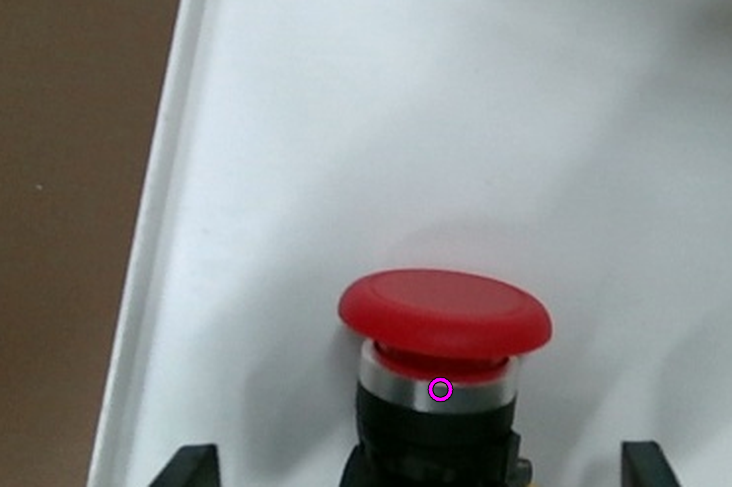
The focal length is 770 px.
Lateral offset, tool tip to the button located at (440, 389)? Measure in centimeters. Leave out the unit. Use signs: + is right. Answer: 0.5
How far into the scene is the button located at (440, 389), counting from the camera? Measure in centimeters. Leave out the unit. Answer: 13.3
